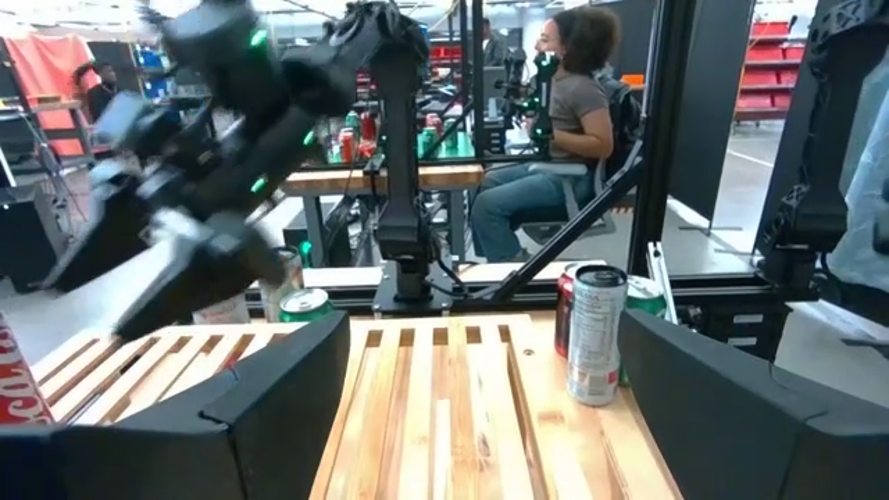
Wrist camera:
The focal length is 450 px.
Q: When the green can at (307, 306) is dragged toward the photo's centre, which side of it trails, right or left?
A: left
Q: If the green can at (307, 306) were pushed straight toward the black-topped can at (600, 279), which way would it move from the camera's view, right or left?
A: right
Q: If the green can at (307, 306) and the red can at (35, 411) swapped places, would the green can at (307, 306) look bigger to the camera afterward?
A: yes
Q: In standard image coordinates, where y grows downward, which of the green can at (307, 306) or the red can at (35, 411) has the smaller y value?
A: the green can
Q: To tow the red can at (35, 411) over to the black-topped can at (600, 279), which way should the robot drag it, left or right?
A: right
